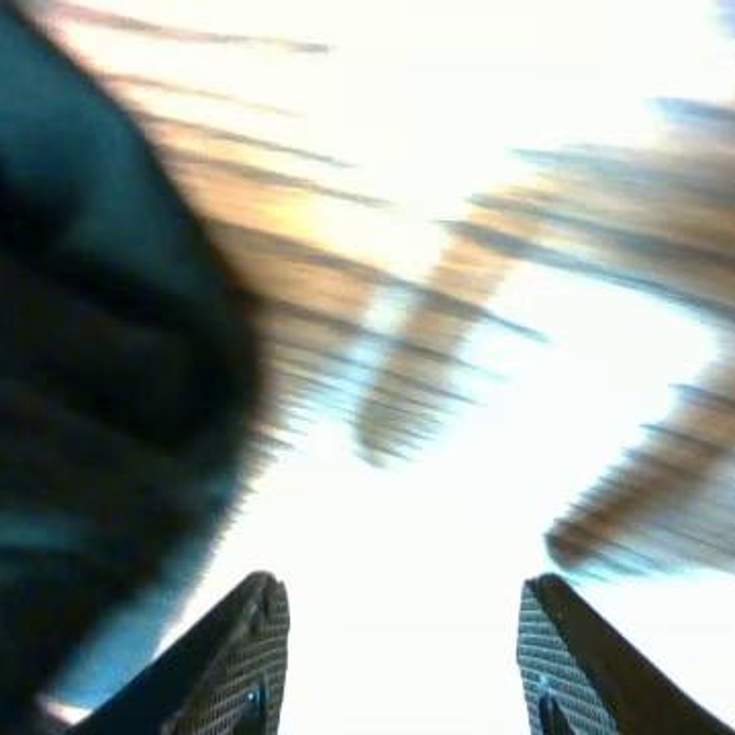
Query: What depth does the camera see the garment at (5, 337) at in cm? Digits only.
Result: 10.1
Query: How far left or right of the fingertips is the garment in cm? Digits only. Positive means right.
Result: -6.1
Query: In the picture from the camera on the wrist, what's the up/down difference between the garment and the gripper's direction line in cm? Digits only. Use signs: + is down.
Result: -3.3
